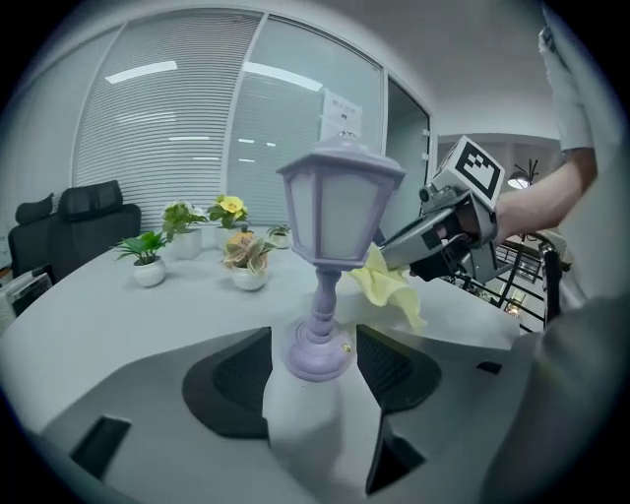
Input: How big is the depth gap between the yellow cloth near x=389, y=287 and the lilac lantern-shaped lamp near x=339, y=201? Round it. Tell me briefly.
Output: Something like 3 inches.
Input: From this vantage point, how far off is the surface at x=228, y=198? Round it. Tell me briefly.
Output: About 14 inches from the camera.
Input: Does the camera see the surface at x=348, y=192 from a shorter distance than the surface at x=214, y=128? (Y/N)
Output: Y
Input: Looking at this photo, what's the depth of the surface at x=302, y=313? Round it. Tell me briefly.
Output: Looks like 8 inches.
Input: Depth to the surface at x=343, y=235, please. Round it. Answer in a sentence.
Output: The surface at x=343, y=235 sits about 3 inches away.
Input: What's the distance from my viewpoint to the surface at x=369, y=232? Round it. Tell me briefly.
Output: About 3 inches from the camera.
